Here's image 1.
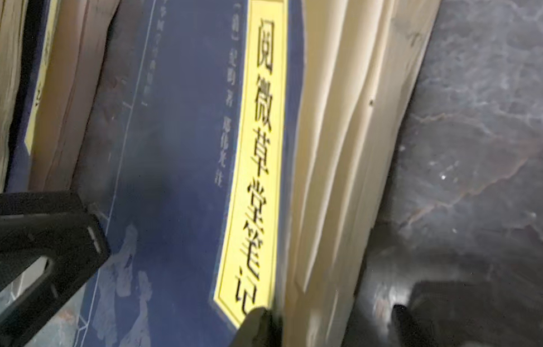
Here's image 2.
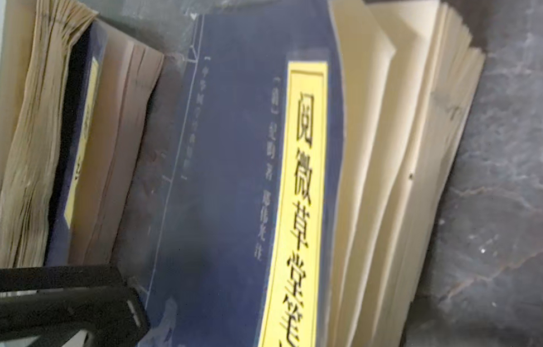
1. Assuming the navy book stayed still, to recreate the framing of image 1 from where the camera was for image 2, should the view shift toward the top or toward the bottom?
toward the bottom
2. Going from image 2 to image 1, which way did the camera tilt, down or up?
down
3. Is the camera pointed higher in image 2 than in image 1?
yes
